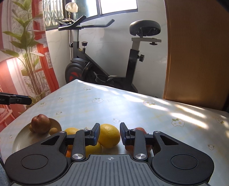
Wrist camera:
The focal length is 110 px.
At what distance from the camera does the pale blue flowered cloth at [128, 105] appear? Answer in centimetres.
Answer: Around 38.2 centimetres
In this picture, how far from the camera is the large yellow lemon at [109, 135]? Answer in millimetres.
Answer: Around 224 millimetres
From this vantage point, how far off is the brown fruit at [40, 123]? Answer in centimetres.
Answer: Around 26.8 centimetres
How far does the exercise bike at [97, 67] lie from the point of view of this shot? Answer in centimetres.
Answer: Around 92.5 centimetres
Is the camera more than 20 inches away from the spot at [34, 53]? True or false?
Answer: True
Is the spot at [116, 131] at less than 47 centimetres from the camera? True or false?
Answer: True
